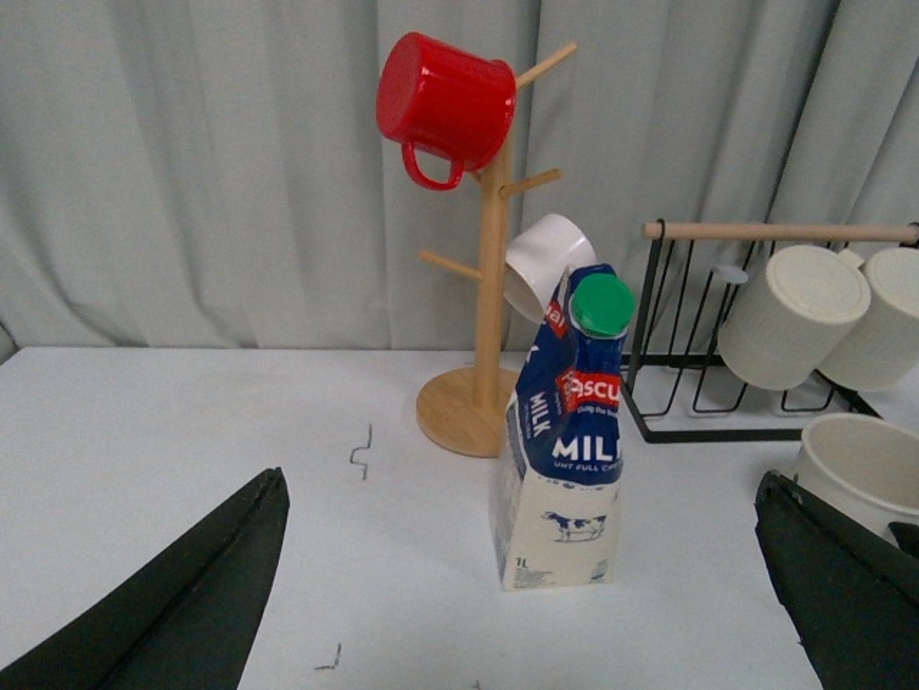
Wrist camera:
Horizontally in the camera view, the space between the cap at 605,301 and the cup lies on which side of the cap at 605,301, left or right?
Answer: left
When shrinking the frame from the right edge only, which survives the crop longest, the cup or the cap at 605,301?
Answer: the cup
If the left arm grips the cup across its width and the right arm grips the cap at 605,301 the same way, which arm's gripper is open wider, left arm or right arm?
Answer: left arm
When grasped by the same hand, would the cup stick out less far from the fingers than the cap at 605,301?
Answer: no
